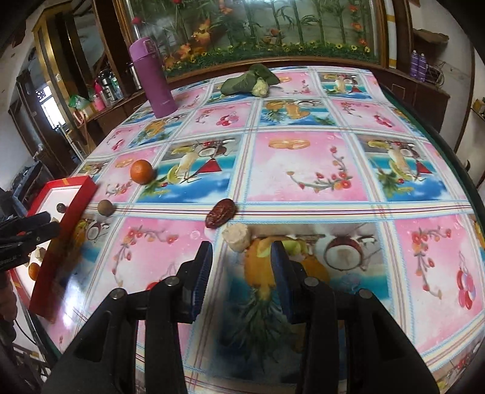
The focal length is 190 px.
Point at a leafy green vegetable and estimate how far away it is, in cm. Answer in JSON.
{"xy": [250, 80], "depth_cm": 35.3}
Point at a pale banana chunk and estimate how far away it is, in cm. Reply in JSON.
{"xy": [236, 238], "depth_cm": 14.0}
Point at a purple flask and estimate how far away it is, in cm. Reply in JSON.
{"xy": [152, 77], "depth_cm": 34.3}
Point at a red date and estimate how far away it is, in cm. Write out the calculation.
Position in the image: (221, 213)
Endpoints: (205, 225), (235, 203)
Span in the image = √((235 − 205)² + (225 − 203)²) = 37 px
Actual span ≈ 3.3 cm
Depth = focal length × actual span ÷ span in the image = 190 × 3.3 ÷ 37 = 16.9 cm
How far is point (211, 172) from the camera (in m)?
0.22
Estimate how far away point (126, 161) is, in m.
0.30
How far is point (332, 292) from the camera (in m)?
0.07
